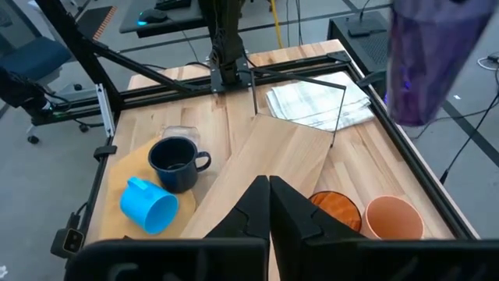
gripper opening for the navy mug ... 0.093 m
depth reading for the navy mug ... 0.592 m
